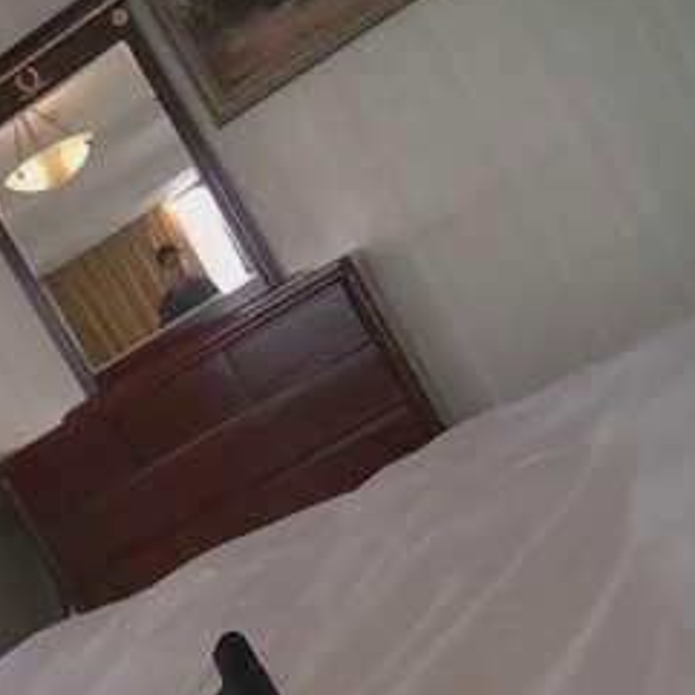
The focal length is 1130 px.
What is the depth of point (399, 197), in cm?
325.4
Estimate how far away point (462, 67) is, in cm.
313.8
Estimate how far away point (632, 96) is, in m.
3.07
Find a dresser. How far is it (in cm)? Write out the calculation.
Pixel: (263, 410)
Edges: (25, 524), (397, 346)
Span in the image = sqrt((397 - 25)**2 + (524 - 346)**2) = 412 px
Actual span ~ 114.3 cm
Depth = focal length * actual span / span in the image = 1130 * 114.3 / 412 = 313.5 cm
